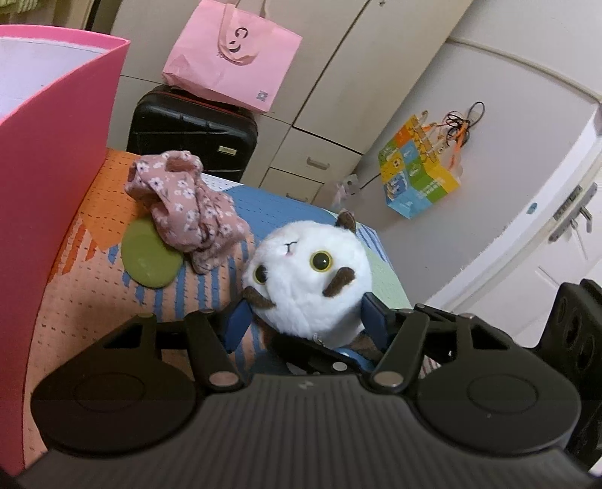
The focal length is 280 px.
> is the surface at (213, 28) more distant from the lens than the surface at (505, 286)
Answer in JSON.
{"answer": false}
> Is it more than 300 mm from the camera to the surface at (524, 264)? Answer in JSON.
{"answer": true}
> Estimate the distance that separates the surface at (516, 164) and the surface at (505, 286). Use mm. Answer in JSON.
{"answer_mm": 365}
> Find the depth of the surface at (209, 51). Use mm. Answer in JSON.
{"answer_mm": 583}
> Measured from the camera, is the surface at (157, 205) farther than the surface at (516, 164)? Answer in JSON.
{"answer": false}
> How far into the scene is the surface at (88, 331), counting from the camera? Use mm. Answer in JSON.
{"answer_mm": 112}
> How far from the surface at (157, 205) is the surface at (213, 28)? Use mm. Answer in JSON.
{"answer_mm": 703}
